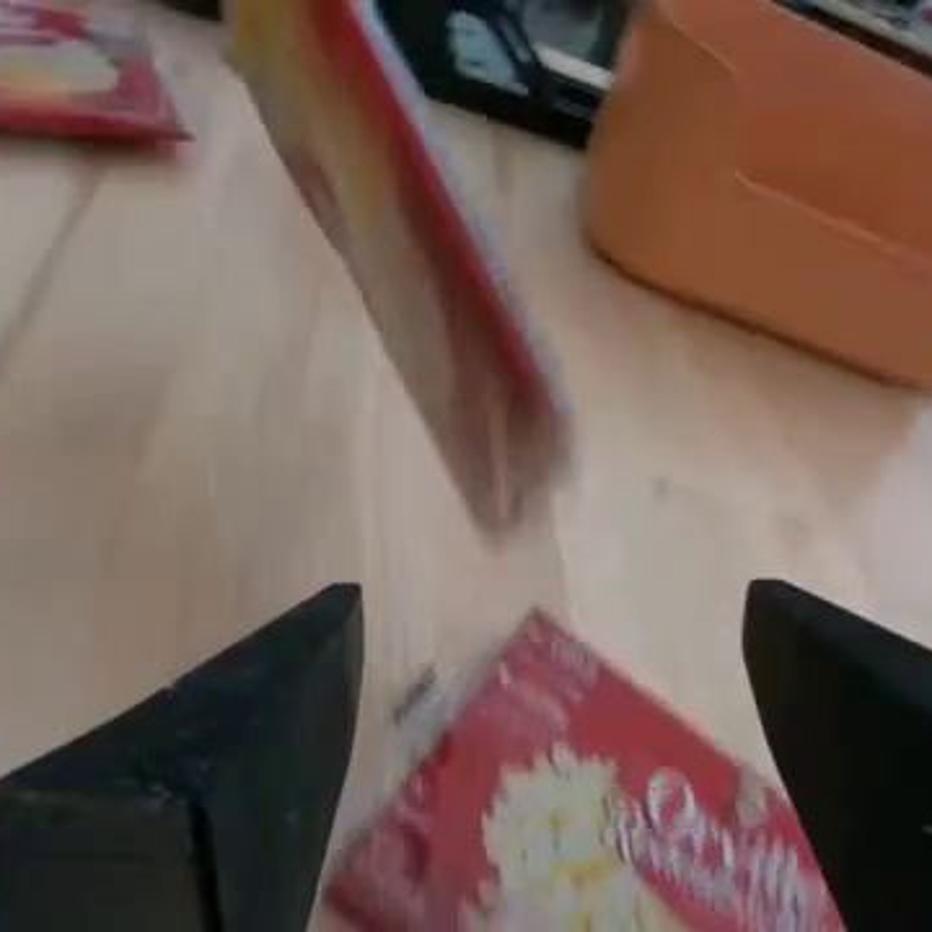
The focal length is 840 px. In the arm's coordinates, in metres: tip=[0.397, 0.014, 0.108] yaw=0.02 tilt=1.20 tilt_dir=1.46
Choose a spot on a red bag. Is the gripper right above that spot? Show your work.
Red bag: at (32, 66)
Going straight down, the gripper lands at: (370, 896)
Gap right in the picture: about -0.176 m
Gap up in the picture: about 0.299 m
Picture right, in the arm's axes = (cos(yaw), sin(yaw)) = (cos(0.02), sin(0.02)) = (1.000, 0.020)
Picture up, in the arm's axes = (-sin(yaw), cos(yaw)) = (-0.020, 1.000)
Move = gap right * picture right + gap up * picture up = -0.176 * (1.000, 0.020) + 0.299 * (-0.020, 1.000) = (-0.182, 0.295) m
New position = tip + move = (0.397, 0.014) + (-0.182, 0.295) = (0.215, 0.309) m
Length of the move = sqrt((-0.182)^2 + 0.295^2) = 0.347 m
Lined up (within 0.02 m)? 0.347 >= 0.02, so no
